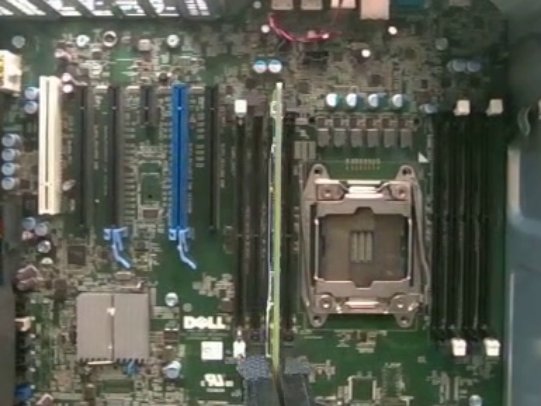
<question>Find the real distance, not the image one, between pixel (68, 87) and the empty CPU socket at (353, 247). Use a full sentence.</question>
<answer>Measured point to point, pixel (68, 87) and the empty CPU socket at (353, 247) are 0.205 metres apart.</answer>
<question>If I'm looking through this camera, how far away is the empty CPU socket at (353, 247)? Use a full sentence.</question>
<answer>The camera sees the empty CPU socket at (353, 247) at a depth of 0.355 metres.</answer>
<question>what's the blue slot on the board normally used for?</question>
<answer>plugging in expansion cards</answer>
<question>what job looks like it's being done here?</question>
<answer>installing or removing a ram stick</answer>
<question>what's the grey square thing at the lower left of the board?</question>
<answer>a heatsink</answer>
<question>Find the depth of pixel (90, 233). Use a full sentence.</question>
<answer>From the lens, pixel (90, 233) is about 0.352 metres away.</answer>
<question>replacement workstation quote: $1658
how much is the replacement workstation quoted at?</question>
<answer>$1658</answer>
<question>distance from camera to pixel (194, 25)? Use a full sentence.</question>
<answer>From where the picture was taken, pixel (194, 25) is about 0.345 metres away.</answer>
